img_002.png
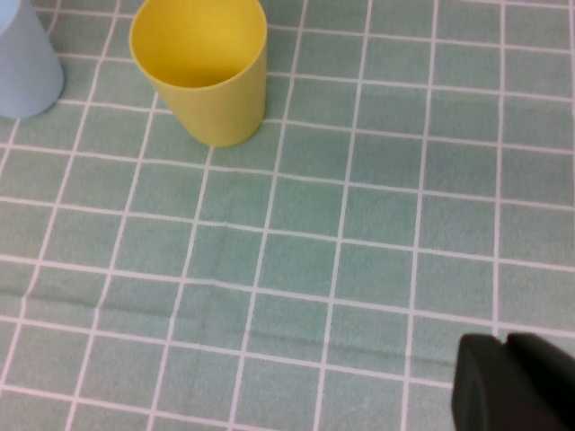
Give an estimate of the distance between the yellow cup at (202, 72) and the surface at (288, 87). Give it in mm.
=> 62 millimeters
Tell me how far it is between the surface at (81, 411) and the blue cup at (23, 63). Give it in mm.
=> 218 millimeters
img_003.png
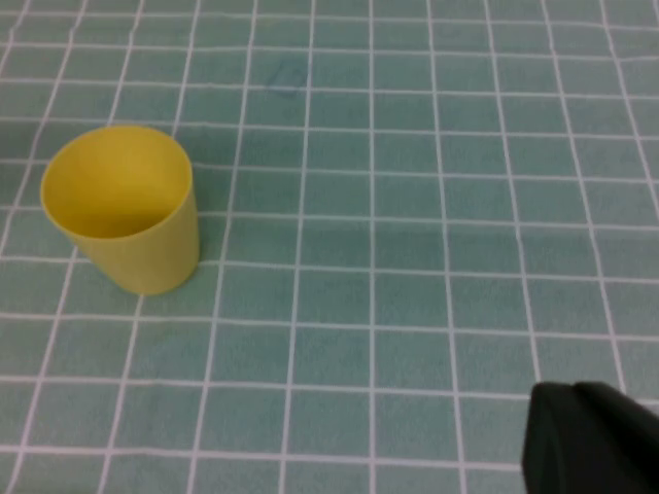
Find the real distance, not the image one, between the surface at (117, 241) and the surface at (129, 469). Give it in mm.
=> 128 millimeters
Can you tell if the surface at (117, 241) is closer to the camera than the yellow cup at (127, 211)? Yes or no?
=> Yes
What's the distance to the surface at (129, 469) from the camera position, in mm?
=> 343 millimeters
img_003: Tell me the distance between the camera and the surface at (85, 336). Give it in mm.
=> 379 millimeters
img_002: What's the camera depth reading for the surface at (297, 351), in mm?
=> 333 millimeters
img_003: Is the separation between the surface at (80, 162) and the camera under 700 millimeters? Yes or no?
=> Yes
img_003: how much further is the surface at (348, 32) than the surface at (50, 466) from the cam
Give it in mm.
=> 178 millimeters
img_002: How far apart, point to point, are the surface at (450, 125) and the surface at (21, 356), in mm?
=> 320 millimeters
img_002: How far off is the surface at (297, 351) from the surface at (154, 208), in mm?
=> 135 millimeters
